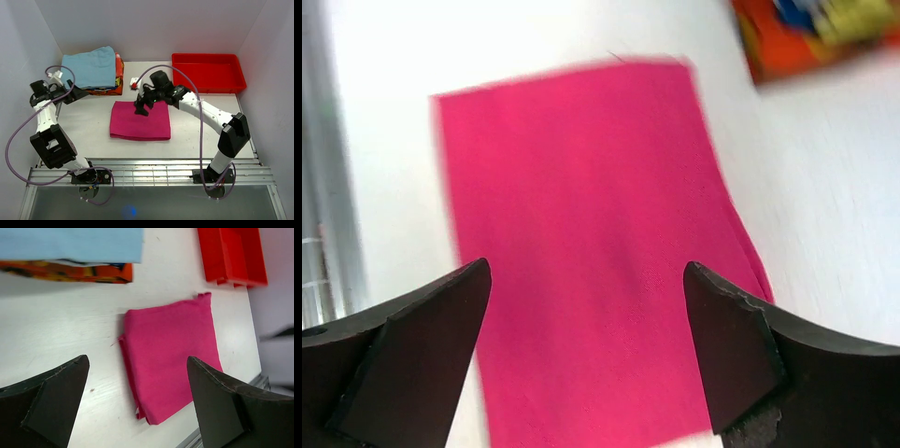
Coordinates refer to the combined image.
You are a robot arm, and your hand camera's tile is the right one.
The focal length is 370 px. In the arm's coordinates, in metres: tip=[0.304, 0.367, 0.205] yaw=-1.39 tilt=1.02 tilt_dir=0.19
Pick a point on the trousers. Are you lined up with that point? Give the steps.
Trousers: pixel (591, 234)
Where the gripper would land if lowered straight down: (599, 275)
Error right in the image ~ -0.007 m
Error up in the image ~ 0.036 m
Image right, in the arm's axes = (cos(yaw), sin(yaw)) = (cos(-1.39), sin(-1.39)) = (0.180, -0.984)
Image up, in the arm's axes = (-sin(yaw), cos(yaw)) = (0.984, 0.180)
Move = error right * image right + error up * image up = -0.007 * (0.180, -0.984) + 0.036 * (0.984, 0.180) = (0.034, 0.013) m
New position = tip + move = (0.304, 0.367) + (0.034, 0.013) = (0.338, 0.380) m
Distance to move = sqrt(0.034**2 + 0.013**2) = 0.036 m
Lined up (within 0.02 m)? 0.036 >= 0.02, so no
